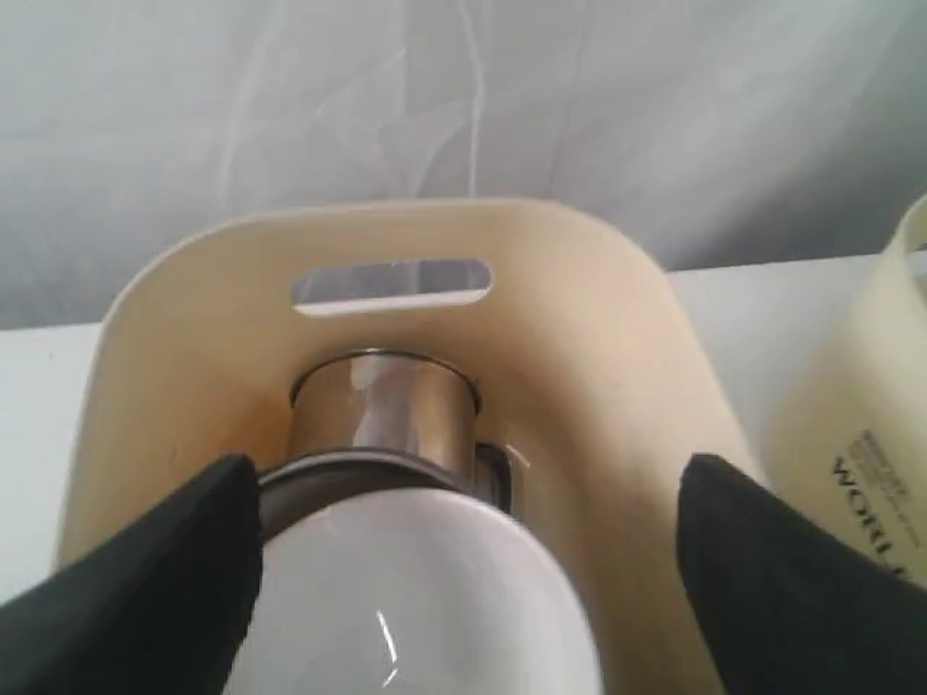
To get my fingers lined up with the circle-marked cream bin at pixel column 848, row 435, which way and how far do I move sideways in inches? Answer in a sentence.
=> Measured sideways from the fingers, the position of the circle-marked cream bin at pixel column 848, row 435 is 6.0 inches right.
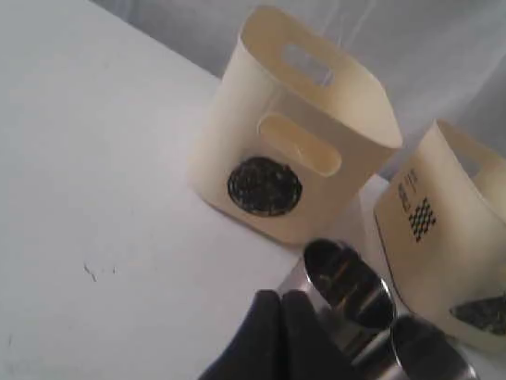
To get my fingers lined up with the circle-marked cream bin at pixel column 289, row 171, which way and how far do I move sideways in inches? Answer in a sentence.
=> Measured sideways from the fingers, the position of the circle-marked cream bin at pixel column 289, row 171 is 0.5 inches right.
